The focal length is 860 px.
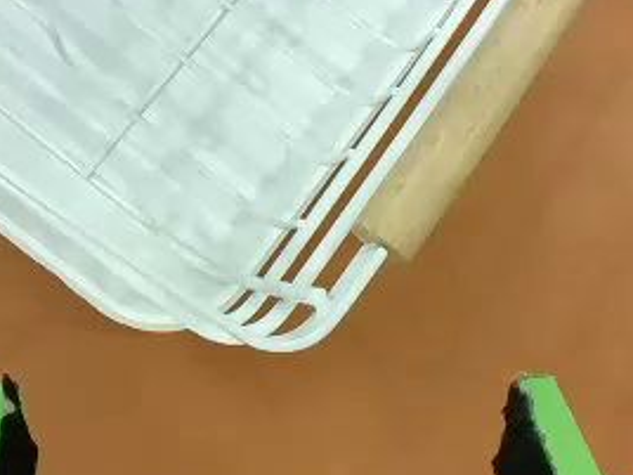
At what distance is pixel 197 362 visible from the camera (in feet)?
0.939

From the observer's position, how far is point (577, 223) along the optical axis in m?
0.317

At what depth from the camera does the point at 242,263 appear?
288 mm

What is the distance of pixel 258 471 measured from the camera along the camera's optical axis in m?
0.289

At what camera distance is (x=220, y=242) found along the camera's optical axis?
0.288 meters

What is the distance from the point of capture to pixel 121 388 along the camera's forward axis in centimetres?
28.1

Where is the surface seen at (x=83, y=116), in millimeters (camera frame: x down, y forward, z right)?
(-40, 280, -79)

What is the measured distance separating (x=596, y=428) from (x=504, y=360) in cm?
5.0

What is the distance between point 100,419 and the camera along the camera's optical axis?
27.9cm

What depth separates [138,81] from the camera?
0.284 meters

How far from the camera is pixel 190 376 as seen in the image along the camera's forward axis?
0.286 m

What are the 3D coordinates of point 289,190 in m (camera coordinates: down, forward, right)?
(-0.016, 0.294, -0.009)

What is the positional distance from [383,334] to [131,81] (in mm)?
124

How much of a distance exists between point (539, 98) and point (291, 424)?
152mm

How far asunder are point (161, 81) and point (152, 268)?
6.4 cm

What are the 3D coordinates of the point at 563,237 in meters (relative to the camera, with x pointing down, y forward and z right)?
(0.001, 0.315, 0.094)
